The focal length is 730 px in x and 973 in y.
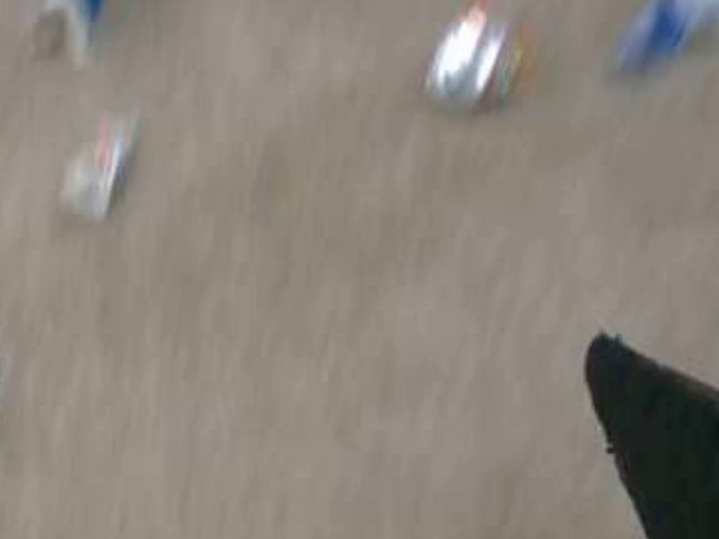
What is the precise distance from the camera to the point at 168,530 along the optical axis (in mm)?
492

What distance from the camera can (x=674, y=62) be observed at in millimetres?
720

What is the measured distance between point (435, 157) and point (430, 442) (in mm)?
219

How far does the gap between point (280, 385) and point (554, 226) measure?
247 millimetres

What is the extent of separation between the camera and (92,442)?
527 millimetres

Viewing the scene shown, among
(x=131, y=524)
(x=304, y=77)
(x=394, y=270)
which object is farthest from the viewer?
(x=304, y=77)

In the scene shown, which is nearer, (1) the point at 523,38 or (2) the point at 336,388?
(2) the point at 336,388

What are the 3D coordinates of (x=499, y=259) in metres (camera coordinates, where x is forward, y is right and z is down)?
(0.610, 0.110, -0.004)

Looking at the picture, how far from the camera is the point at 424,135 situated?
68.1cm

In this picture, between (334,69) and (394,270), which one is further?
(334,69)

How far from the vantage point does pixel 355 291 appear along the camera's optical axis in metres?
0.597

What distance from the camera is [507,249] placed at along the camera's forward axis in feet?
2.017

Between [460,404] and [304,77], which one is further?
[304,77]

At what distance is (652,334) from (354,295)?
222 millimetres

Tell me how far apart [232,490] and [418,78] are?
36.1 centimetres

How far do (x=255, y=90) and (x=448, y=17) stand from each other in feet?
0.659

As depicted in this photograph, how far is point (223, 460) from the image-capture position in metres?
0.520

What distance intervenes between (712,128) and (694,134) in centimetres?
1.6

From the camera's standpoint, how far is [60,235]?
632 mm

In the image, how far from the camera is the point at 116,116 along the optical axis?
70.6 cm

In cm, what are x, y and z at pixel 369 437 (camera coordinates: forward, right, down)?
(53.0, 0.6, 9.4)

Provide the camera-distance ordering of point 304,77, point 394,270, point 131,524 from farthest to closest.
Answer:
point 304,77 > point 394,270 > point 131,524

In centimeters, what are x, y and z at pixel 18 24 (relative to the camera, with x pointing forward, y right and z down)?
(79.1, -38.9, -21.2)
